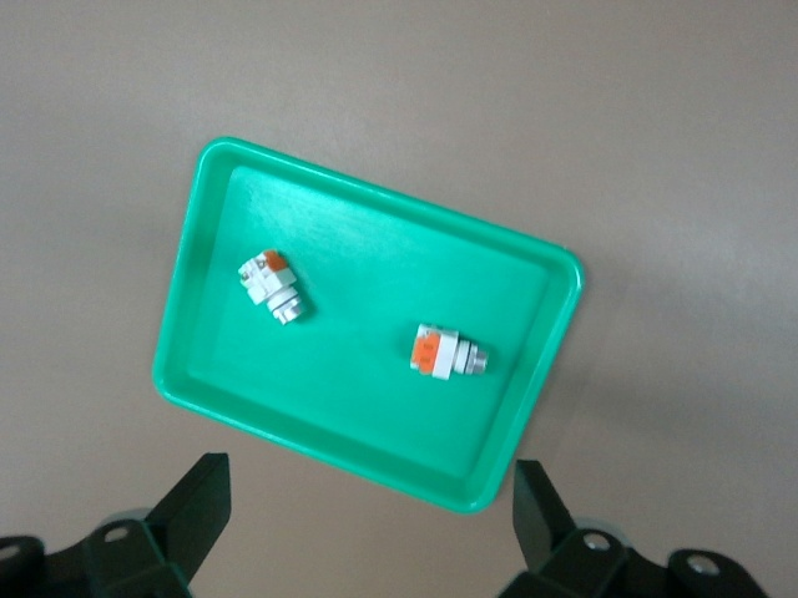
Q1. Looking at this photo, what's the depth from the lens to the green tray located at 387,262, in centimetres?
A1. 42.7

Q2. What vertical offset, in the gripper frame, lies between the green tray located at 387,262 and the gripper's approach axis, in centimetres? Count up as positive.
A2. 7.6

